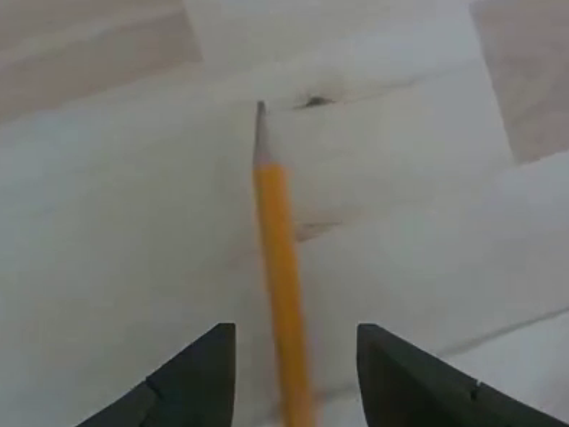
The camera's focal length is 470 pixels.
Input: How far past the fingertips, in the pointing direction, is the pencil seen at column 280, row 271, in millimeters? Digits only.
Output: 18
